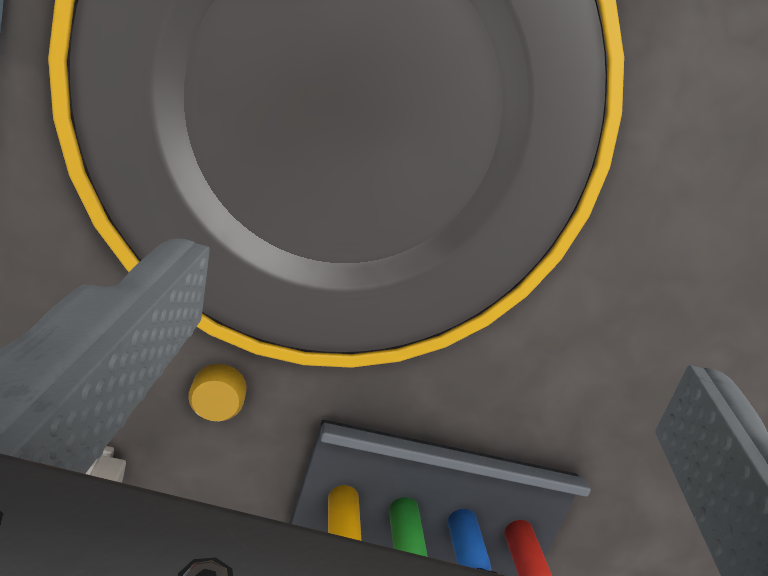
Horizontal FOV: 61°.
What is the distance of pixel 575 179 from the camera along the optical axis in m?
0.393

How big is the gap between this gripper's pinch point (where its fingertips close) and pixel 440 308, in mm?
267

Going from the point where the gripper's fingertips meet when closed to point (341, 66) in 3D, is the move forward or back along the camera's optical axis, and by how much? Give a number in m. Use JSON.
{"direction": "forward", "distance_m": 0.216}

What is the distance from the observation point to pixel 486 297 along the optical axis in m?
0.417

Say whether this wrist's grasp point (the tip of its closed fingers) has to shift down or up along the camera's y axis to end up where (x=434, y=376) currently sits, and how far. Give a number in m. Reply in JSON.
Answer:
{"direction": "down", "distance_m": 0.049}

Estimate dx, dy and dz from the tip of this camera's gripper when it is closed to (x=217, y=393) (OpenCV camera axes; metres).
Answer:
(-0.121, 0.056, 0.272)

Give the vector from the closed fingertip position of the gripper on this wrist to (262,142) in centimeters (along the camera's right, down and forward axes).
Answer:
(-8.4, -9.7, 22.8)

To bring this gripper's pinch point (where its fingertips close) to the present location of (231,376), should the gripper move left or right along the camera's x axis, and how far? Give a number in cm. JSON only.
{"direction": "left", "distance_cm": 11.3}

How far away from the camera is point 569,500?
1.603 ft

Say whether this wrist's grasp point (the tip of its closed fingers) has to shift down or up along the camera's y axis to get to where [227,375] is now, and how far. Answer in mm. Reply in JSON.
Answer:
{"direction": "down", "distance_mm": 45}

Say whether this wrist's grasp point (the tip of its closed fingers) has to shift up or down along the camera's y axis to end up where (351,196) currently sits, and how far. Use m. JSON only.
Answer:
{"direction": "up", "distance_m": 0.068}

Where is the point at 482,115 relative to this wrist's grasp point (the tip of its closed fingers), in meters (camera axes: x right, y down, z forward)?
(0.045, -0.114, 0.232)

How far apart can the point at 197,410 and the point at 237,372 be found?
35 millimetres

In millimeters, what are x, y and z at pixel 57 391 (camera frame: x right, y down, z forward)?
(-46, 15, 93)

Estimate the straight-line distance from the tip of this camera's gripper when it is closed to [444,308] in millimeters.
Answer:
267

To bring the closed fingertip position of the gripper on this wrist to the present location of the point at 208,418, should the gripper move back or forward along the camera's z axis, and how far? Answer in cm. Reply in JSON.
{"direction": "forward", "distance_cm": 27.9}

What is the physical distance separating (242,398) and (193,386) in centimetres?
3.2

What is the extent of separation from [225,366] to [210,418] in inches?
1.39

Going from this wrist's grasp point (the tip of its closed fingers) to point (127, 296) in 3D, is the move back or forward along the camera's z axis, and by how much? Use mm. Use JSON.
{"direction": "back", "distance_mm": 34}

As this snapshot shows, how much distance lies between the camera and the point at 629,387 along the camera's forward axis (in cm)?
46.9
